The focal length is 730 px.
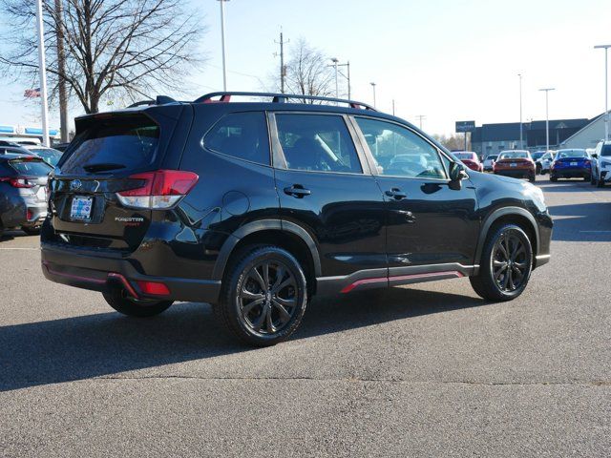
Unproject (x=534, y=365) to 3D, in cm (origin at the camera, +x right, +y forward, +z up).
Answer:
(152, 485, -91)

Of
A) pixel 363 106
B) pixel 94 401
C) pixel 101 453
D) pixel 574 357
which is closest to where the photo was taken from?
pixel 101 453

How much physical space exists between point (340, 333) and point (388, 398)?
5.38 feet

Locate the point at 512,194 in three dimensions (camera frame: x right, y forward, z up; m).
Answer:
(1.99, 7.04, 0.34)

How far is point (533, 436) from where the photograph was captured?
3.65 metres

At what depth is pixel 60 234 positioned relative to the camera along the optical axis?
558 centimetres

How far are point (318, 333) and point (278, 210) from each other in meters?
1.16

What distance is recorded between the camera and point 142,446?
141 inches

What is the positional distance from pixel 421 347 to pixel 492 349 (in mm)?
505

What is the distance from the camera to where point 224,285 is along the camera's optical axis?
5184mm

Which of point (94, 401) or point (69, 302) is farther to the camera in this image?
point (69, 302)

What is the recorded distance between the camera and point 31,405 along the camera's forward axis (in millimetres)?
4172

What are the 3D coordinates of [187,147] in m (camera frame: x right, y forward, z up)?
(-0.82, 5.11, 0.57)

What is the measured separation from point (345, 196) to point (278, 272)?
844 millimetres

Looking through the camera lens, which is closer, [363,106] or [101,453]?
[101,453]

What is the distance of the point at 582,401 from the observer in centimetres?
416

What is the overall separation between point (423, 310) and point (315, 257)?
5.28 feet

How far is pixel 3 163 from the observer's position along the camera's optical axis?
12.3 meters

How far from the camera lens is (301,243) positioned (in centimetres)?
557

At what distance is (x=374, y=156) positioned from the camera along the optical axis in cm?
615

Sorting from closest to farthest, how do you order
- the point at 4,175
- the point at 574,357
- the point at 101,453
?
1. the point at 101,453
2. the point at 574,357
3. the point at 4,175

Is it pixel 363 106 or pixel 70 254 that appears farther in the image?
pixel 363 106

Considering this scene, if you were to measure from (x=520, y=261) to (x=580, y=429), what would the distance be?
357 cm
